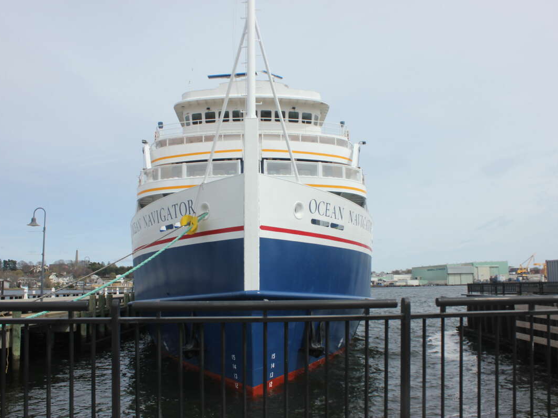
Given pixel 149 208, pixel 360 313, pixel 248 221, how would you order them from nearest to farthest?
pixel 248 221 → pixel 149 208 → pixel 360 313

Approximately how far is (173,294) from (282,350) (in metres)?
2.91

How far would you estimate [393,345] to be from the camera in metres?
21.2

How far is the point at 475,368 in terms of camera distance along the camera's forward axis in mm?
15962

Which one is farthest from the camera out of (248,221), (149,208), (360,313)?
(360,313)

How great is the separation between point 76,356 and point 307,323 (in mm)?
17996

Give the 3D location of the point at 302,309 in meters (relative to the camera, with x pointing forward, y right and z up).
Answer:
(3.75, 0.17, -0.75)

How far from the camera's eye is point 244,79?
19.0 meters

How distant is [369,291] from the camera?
52.3 feet

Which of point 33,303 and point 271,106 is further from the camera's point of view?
point 271,106

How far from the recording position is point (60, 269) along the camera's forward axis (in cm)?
7932

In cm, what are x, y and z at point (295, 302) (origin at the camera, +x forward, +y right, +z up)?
(364, 12, -68)

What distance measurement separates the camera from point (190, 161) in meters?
15.2

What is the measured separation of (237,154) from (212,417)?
7.51 m

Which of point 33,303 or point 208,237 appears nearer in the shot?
point 33,303

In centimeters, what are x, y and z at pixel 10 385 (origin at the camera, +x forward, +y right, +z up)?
(1418, -752, -495)

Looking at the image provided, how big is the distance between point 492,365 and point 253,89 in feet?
41.9

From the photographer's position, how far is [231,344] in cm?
981

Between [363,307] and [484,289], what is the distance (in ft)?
88.4

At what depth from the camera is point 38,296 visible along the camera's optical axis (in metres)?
24.5

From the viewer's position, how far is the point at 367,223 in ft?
46.7

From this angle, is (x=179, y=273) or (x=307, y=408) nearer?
(x=307, y=408)

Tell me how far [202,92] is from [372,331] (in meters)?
17.0
